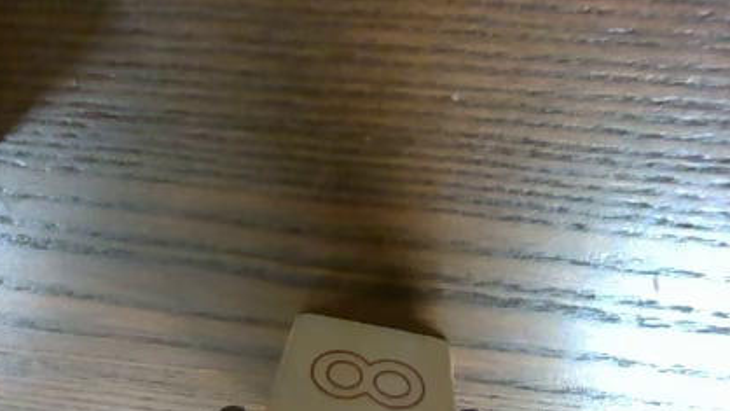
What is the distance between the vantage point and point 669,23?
0.08m

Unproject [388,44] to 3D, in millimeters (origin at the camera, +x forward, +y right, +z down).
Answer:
(83, 3, -23)

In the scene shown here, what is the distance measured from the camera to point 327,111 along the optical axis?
0.09 meters

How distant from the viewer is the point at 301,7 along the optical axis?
0.269 feet

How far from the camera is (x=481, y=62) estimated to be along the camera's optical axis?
0.273ft

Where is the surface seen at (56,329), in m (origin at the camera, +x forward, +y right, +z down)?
(0.116, -0.065, 0.026)

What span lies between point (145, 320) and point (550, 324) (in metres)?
0.08

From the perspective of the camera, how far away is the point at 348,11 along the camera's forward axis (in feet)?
0.27

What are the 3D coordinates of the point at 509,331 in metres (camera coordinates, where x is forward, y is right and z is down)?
(0.105, 0.027, 0.023)

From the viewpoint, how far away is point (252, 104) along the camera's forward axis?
0.09 m

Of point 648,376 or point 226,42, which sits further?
point 648,376

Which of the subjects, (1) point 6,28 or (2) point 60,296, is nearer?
(1) point 6,28

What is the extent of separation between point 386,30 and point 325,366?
0.05 metres

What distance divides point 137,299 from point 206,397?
2.8cm

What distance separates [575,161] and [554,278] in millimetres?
22

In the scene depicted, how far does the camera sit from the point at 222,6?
0.272 ft

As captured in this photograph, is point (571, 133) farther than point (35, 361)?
No

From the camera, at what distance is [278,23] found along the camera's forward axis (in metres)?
0.08

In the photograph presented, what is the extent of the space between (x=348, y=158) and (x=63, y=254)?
0.195 ft

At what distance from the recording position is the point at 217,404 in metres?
0.12
